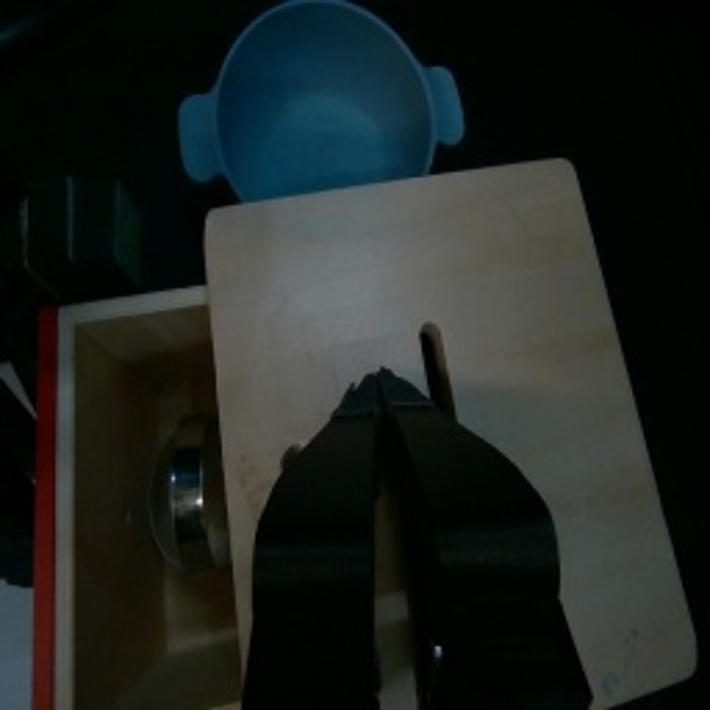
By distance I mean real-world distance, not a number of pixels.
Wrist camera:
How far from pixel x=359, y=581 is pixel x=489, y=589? ~21 millimetres
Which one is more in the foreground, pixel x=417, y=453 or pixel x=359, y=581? pixel x=359, y=581
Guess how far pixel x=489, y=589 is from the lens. ~71 millimetres
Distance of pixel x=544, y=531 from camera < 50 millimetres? nope
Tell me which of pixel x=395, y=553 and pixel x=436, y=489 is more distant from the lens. pixel x=395, y=553
